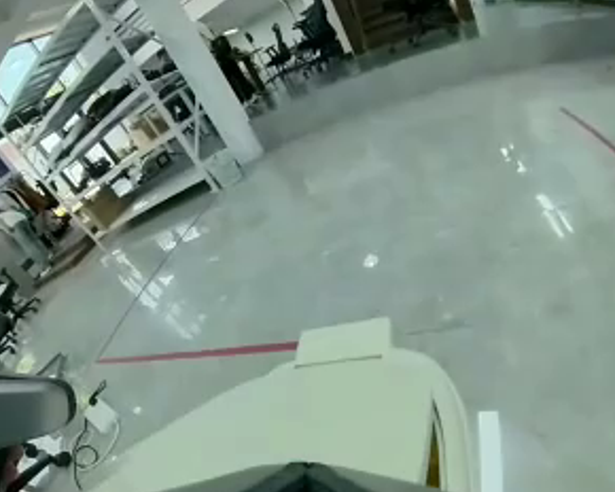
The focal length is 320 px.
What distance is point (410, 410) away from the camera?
0.215 meters

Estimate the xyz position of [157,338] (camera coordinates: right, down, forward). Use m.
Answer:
(-0.659, 0.385, 1.282)

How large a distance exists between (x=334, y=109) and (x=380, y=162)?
49.32 inches

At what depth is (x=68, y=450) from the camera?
0.935 metres

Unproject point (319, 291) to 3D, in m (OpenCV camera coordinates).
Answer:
(0.038, 0.146, 1.030)

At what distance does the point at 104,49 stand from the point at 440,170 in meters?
2.470

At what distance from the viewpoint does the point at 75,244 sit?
166.48 inches

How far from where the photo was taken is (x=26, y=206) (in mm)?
5101

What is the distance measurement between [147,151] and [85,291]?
1.342 meters

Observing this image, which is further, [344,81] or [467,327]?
[344,81]

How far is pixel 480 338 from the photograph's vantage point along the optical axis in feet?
2.117

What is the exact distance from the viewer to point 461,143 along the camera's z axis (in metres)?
1.454

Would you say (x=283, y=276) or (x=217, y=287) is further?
(x=217, y=287)

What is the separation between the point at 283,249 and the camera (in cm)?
137.0

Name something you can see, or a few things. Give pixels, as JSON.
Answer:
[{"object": "yellow slit", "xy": [433, 457]}]

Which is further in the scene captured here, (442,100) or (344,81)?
(344,81)

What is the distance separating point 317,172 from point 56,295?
3343 millimetres

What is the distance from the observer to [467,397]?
55.5cm
